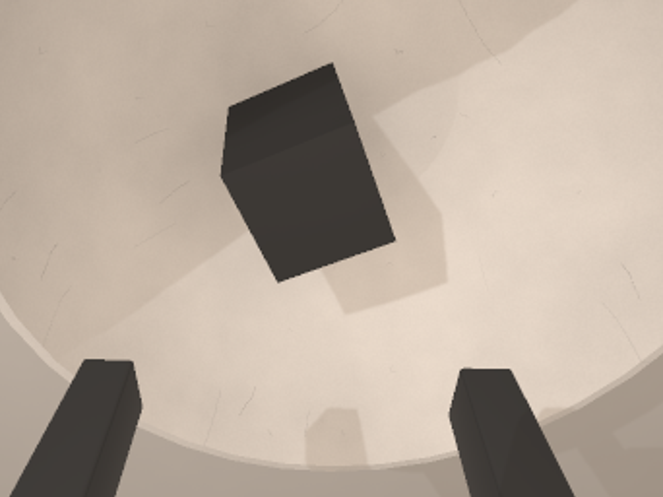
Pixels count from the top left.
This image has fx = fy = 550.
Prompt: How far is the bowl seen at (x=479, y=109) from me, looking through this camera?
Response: 20.0cm

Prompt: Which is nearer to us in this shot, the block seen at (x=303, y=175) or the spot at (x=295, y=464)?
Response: The block seen at (x=303, y=175)

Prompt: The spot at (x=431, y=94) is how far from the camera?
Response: 19.7cm

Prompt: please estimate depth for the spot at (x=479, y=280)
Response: 21.4cm

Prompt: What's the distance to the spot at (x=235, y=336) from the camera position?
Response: 20.5cm

